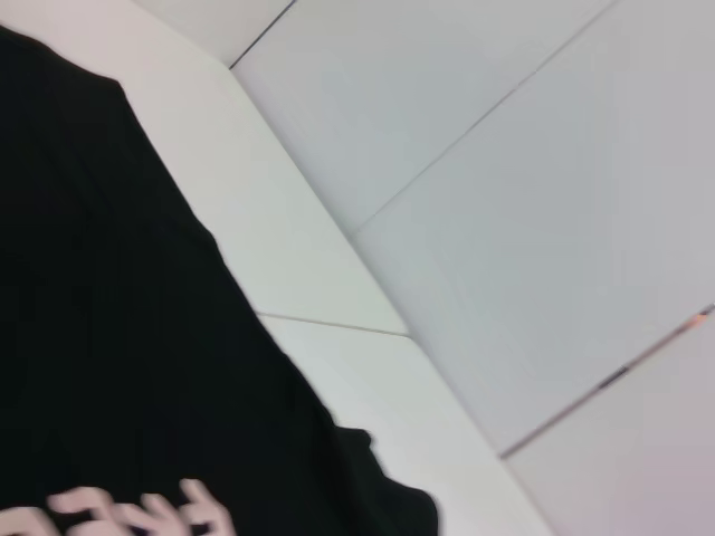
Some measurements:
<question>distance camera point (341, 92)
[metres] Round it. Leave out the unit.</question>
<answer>1.12</answer>
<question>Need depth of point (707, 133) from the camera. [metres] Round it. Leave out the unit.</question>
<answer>0.84</answer>
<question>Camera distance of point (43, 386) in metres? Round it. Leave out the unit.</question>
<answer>0.37</answer>
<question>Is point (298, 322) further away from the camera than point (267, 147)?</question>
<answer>no</answer>
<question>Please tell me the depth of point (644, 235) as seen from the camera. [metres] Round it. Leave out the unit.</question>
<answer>0.86</answer>
